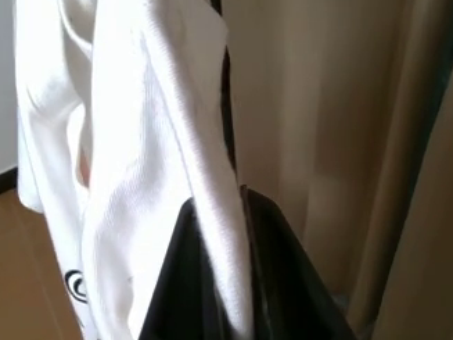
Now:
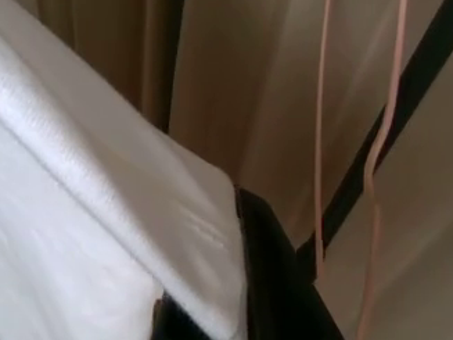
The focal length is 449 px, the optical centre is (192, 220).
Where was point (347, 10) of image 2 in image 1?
out of view
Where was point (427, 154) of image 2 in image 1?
out of view
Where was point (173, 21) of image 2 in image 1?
[433, 100]
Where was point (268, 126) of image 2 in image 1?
out of view
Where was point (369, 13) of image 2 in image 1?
out of view
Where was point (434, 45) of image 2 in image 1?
out of view
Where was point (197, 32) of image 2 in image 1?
out of view
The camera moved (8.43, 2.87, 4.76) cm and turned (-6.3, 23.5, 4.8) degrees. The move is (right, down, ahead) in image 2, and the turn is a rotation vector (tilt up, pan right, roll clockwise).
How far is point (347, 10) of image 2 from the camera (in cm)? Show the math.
Match in image 1: out of view, so can't triangulate
Depth ≈ 53.1 cm
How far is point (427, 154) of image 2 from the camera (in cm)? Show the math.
Match in image 1: out of view, so can't triangulate
Depth ≈ 57.8 cm
